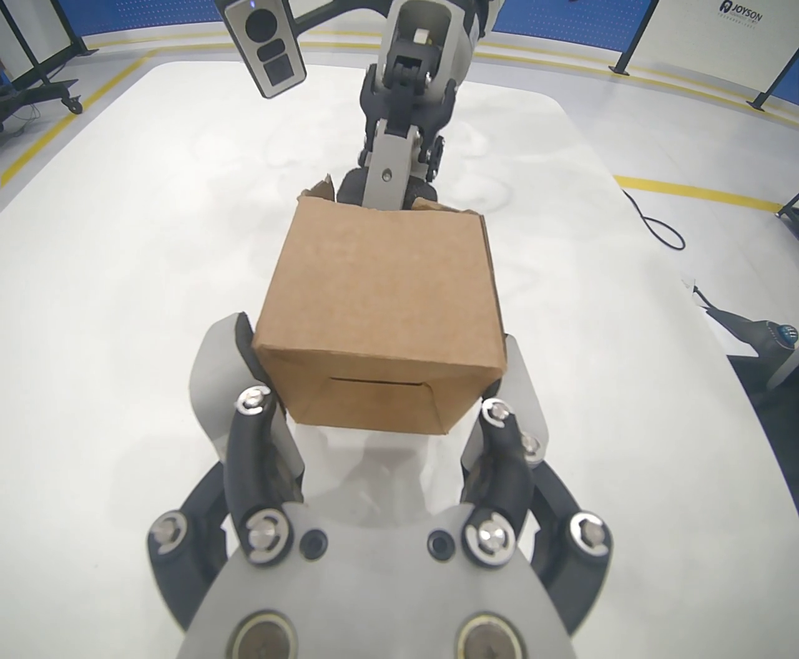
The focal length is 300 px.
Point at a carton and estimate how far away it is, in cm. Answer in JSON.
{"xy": [381, 301], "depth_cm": 9.9}
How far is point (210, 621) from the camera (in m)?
0.047
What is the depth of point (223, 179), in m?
0.263
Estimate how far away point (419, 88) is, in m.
0.139
